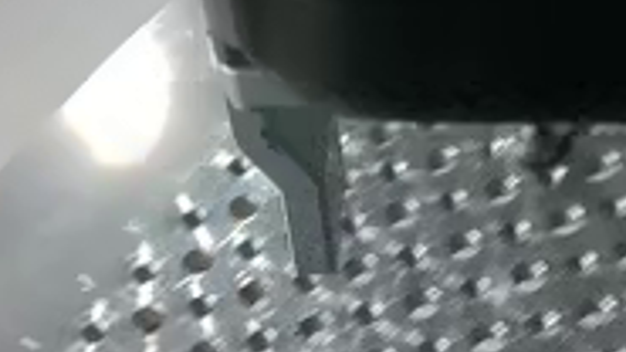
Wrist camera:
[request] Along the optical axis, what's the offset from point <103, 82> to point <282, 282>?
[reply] -5.2 cm
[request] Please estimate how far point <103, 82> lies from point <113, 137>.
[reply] 2.2 cm
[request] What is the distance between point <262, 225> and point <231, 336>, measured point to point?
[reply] 3.4 cm
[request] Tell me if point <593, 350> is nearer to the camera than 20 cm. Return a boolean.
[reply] false
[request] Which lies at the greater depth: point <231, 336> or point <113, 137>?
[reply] point <113, 137>
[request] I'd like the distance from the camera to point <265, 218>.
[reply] 29.3 cm
